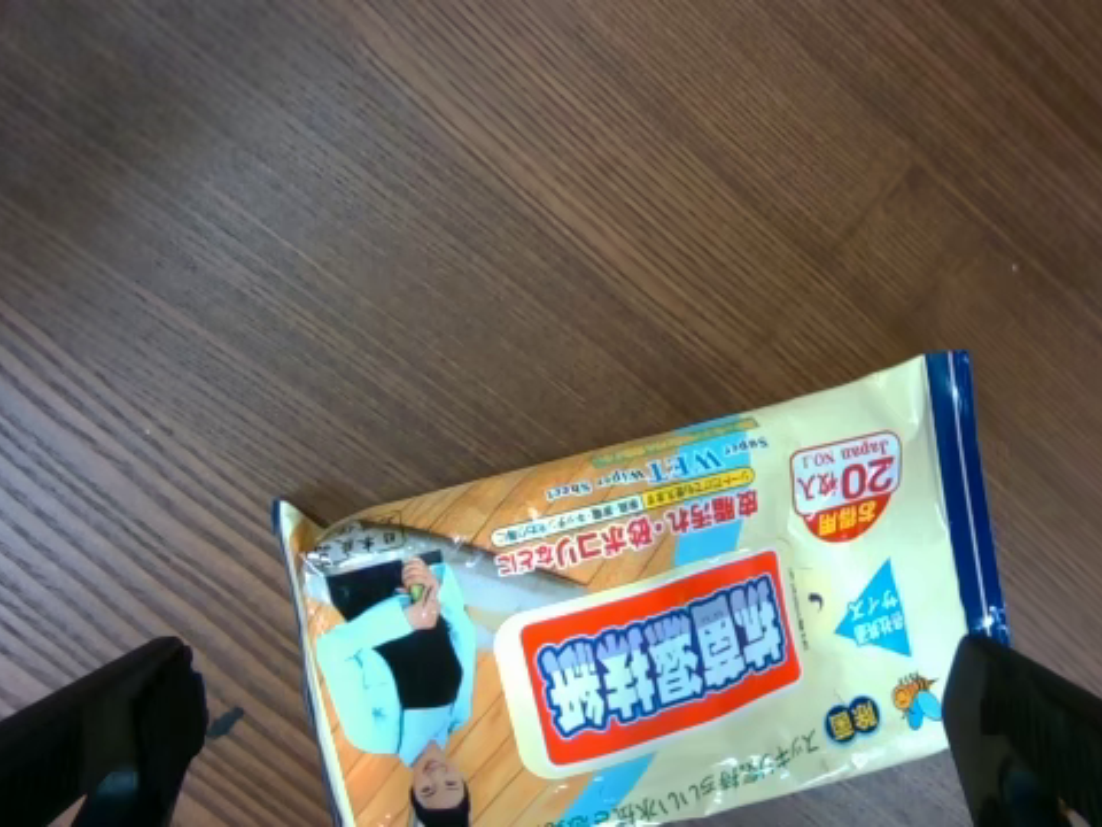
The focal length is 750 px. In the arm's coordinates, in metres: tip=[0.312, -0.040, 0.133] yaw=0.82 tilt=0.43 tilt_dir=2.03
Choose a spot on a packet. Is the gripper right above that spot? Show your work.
Packet: at (632, 632)
Going straight down, the gripper lands at: (504, 511)
Error right in the image ≈ 0.036 m
Error up in the image ≈ -0.035 m
Image right, in the arm's axes = (cos(yaw), sin(yaw)) = (cos(0.82), sin(0.82)) = (0.682, 0.731)
Image up, in the arm's axes = (-sin(yaw), cos(yaw)) = (-0.731, 0.682)
Move = error right × image right + error up × image up = 0.036 × (0.682, 0.731) + (-0.035) × (-0.731, 0.682) = (0.050, 0.002) m
Goal = tip + move = (0.312, -0.040) + (0.050, 0.002) = (0.362, -0.038) m
Length of the move = √(0.050² + 0.002²) = 0.050 m
Lined up (within 0.02 m)? 0.050 ≥ 0.02, so no
